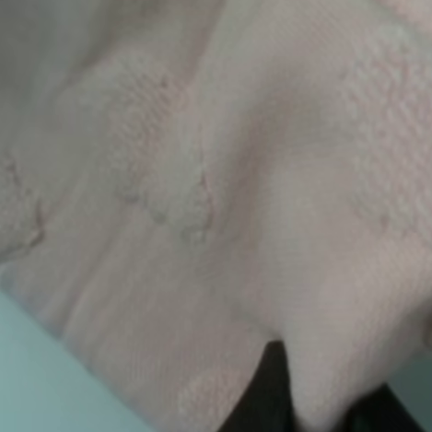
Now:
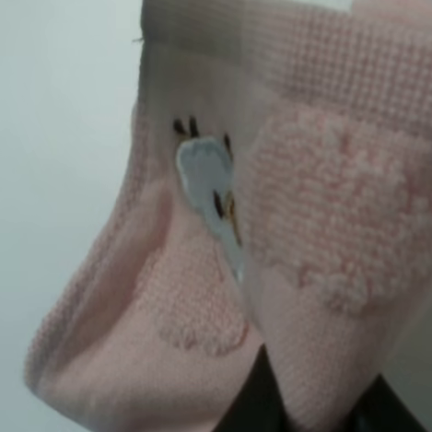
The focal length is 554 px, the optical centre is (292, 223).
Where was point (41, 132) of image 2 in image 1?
out of view
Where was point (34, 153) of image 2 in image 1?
out of view
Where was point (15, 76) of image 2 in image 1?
out of view
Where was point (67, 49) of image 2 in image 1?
out of view
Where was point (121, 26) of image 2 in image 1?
out of view
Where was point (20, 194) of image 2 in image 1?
out of view
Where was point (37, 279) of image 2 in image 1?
out of view
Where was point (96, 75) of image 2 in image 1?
out of view
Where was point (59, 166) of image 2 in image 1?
out of view
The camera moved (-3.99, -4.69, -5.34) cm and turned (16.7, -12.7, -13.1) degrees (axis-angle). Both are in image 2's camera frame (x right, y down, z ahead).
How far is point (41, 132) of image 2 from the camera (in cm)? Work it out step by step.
Match in image 1: out of view, so can't triangulate
Estimated depth ≈ 27.9 cm
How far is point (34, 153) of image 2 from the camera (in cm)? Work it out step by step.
Match in image 1: out of view, so can't triangulate
Estimated depth ≈ 28.0 cm
